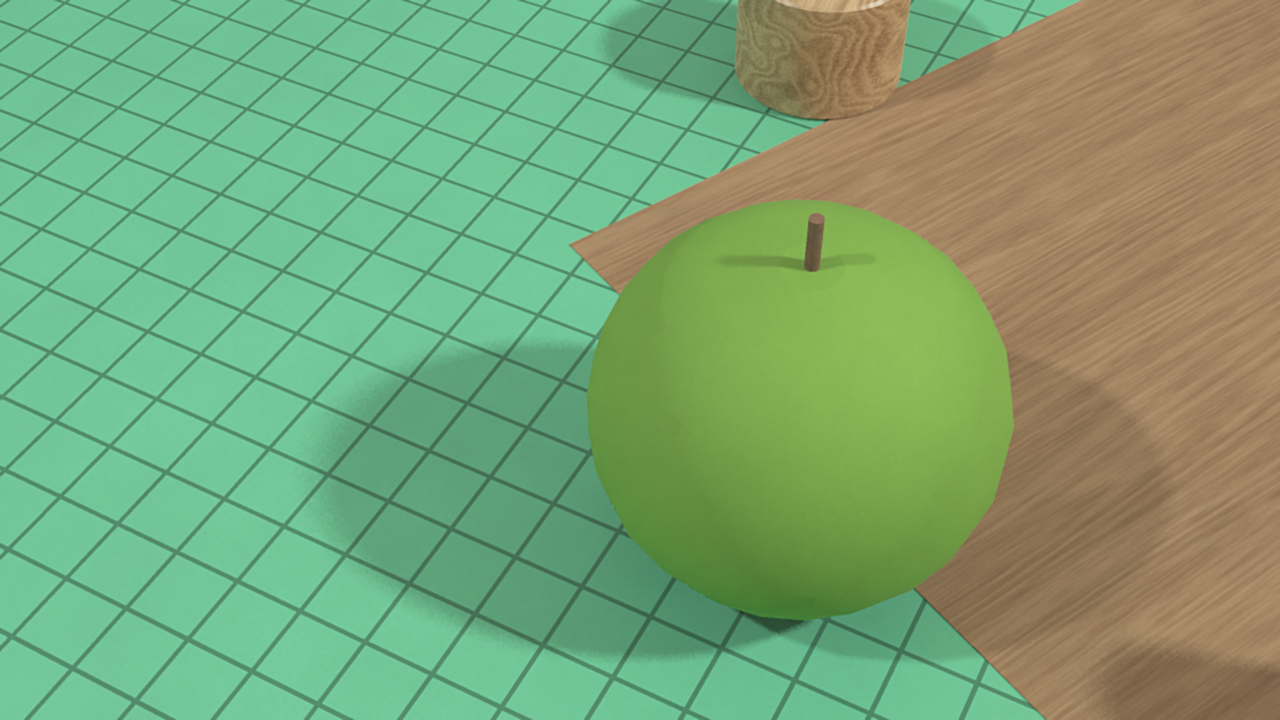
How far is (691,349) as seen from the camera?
0.244 m

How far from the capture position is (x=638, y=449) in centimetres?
24.9

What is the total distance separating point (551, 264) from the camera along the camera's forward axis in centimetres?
34.6

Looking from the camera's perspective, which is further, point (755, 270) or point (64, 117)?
point (64, 117)

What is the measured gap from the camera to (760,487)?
239mm

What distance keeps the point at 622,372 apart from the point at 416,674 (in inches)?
2.68

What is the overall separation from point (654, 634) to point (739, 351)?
6.5cm

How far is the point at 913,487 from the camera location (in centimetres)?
24.1

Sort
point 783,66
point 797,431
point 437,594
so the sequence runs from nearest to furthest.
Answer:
1. point 797,431
2. point 437,594
3. point 783,66

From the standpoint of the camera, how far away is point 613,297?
33.9cm

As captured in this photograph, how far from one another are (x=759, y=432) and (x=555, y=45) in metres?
0.192

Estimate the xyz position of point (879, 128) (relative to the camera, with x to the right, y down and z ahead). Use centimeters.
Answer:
(5.8, -5.6, 37.8)

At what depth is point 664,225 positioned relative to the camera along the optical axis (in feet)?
1.163

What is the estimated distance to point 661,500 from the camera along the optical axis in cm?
24.9

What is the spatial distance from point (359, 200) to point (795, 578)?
0.161 metres

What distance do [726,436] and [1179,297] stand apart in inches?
5.71

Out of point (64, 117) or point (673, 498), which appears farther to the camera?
point (64, 117)

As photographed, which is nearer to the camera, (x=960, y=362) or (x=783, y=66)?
(x=960, y=362)

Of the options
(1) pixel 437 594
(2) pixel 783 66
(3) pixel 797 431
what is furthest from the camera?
(2) pixel 783 66

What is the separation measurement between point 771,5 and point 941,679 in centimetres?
16.5

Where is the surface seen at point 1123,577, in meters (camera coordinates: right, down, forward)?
(0.089, 0.040, 0.288)

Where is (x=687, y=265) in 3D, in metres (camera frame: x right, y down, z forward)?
(0.008, -0.015, 0.255)

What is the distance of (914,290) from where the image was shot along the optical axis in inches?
9.75
